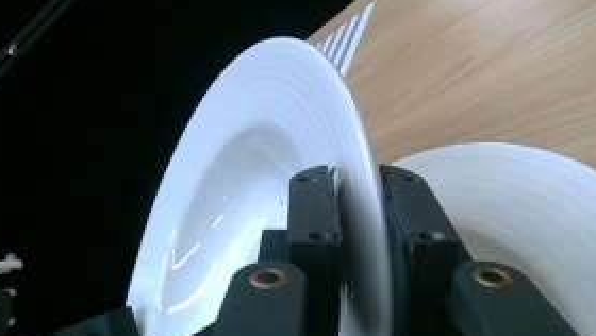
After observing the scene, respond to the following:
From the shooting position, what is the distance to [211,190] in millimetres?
220

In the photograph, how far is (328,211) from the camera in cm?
8.7

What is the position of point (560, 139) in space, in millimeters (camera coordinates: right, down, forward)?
(112, -12, 192)

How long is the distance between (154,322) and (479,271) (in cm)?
19.2

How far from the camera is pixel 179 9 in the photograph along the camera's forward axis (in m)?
1.288

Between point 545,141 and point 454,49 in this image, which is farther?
point 454,49

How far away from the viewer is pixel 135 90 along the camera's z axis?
125.3 centimetres

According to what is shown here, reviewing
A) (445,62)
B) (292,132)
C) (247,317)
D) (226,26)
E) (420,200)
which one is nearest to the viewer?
(247,317)

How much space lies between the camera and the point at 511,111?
226 mm

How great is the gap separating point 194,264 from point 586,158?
0.179 m

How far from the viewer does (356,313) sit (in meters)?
0.086

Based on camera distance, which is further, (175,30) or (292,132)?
(175,30)

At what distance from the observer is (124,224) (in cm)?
124.0

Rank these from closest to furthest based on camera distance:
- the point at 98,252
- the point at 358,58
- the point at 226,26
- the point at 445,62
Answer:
the point at 445,62 < the point at 358,58 < the point at 98,252 < the point at 226,26

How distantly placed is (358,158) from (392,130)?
221 mm

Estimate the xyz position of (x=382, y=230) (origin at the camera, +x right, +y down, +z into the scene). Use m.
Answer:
(0.016, 0.012, 0.085)

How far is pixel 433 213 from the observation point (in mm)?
84

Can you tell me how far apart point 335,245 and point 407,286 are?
0.046 feet

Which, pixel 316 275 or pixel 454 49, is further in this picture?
pixel 454 49

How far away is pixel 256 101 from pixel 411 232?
115 mm

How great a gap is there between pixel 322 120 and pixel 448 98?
0.573ft

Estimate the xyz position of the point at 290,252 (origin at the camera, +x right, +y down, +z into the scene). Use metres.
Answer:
(-0.001, 0.014, 0.077)

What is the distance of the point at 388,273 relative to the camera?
0.082 meters
